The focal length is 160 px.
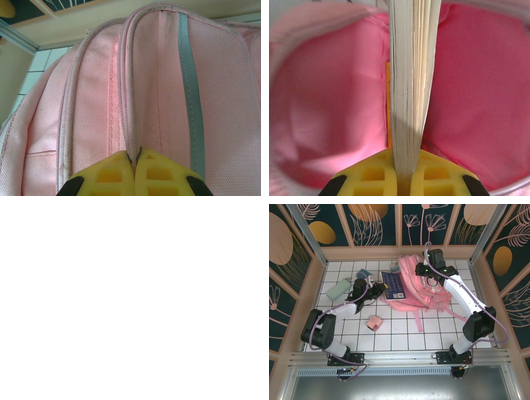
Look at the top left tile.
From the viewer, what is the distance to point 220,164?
0.121 metres

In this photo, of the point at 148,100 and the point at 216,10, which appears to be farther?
the point at 216,10

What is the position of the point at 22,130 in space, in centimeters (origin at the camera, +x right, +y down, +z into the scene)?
(-9.2, 2.6, 13.6)

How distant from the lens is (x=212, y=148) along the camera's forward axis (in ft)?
0.406

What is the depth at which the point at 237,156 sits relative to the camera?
12.3cm

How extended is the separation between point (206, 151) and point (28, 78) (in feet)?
2.361

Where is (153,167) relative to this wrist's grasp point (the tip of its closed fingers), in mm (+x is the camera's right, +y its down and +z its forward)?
(8, -5, -23)

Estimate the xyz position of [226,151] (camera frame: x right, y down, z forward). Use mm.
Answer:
(74, 41, 124)

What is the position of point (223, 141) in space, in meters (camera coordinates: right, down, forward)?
(0.074, 0.033, 0.126)

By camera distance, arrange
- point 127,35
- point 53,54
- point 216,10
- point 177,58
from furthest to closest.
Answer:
point 53,54 → point 216,10 → point 177,58 → point 127,35

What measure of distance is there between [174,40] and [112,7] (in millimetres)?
359

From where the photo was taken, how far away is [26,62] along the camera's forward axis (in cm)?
70.3

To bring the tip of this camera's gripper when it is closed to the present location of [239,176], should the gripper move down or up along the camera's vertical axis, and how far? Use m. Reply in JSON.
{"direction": "down", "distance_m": 0.023}

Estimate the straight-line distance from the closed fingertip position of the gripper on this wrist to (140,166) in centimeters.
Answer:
2.4

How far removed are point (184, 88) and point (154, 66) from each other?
0.100ft

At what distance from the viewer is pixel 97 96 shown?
12.7 centimetres

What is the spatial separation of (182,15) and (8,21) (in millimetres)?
705

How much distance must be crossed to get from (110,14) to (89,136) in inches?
16.95

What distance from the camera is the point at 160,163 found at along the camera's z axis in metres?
0.073

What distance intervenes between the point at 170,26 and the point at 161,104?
7.3cm

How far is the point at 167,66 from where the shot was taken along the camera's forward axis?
137 millimetres

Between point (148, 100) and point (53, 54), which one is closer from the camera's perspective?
point (148, 100)

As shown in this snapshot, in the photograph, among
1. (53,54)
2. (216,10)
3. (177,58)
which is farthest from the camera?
(53,54)

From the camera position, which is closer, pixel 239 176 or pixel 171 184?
pixel 171 184

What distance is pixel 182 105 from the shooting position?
0.128 m

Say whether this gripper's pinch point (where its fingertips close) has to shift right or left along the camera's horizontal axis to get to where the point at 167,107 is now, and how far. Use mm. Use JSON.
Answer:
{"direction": "right", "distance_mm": 28}

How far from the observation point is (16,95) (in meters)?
0.651
